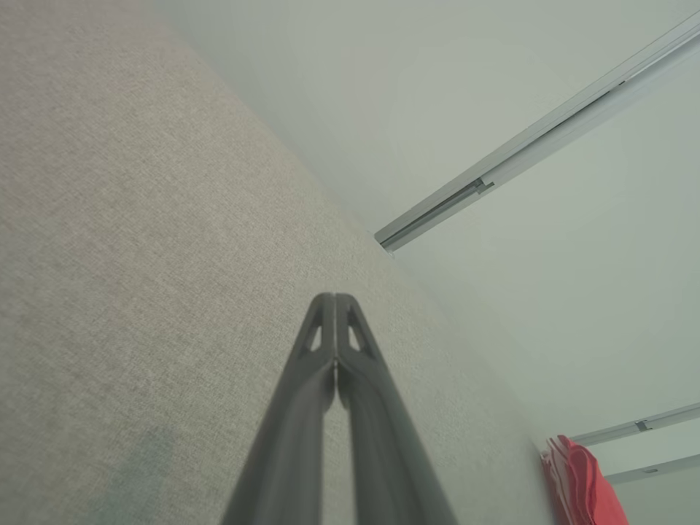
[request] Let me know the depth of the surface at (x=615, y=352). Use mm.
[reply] 928 mm, roughly.
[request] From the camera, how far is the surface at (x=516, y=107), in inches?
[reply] About 23.6 in.
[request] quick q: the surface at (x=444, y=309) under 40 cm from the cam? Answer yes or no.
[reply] no
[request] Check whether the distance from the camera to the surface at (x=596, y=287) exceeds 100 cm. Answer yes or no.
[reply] no
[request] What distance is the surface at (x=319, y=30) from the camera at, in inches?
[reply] 22.2 in.
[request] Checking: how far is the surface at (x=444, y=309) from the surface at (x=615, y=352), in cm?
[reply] approx 45.4 cm
